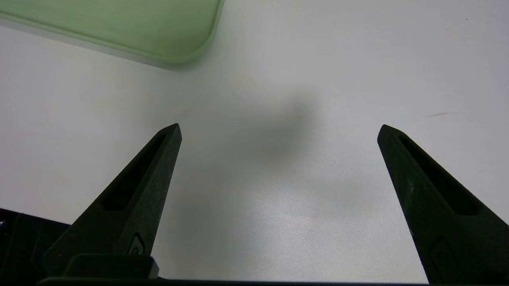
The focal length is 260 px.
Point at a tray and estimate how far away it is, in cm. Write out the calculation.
Position in the image: (167, 36)
Edges: (33, 34), (215, 34)
Apparent size = 215 - 33 = 182 px
Actual size ≈ 14.4 cm
Depth = focal length * actual size / apparent size = 260 * 14.4 / 182 = 20.6 cm
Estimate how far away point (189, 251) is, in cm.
20.8
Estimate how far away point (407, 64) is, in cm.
21.9
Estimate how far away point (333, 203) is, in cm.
21.4
